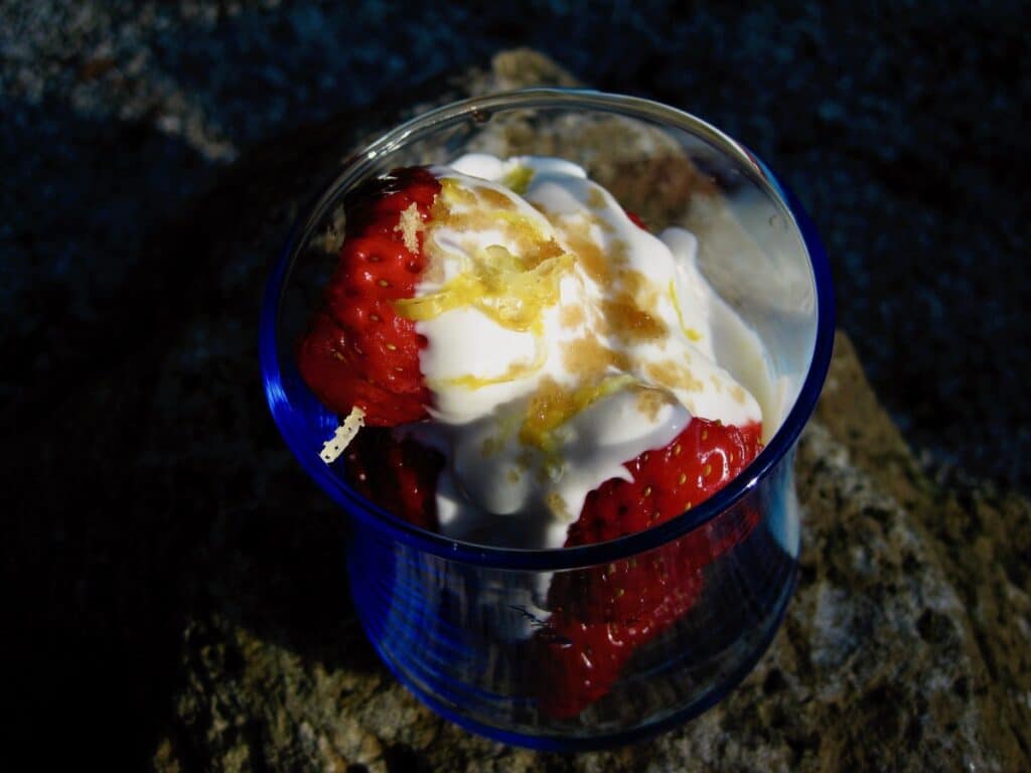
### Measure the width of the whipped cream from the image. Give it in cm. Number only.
5.3

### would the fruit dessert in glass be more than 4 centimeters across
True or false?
True

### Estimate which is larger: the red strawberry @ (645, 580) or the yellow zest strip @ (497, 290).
red strawberry

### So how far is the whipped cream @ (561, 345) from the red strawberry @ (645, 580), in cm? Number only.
3.4

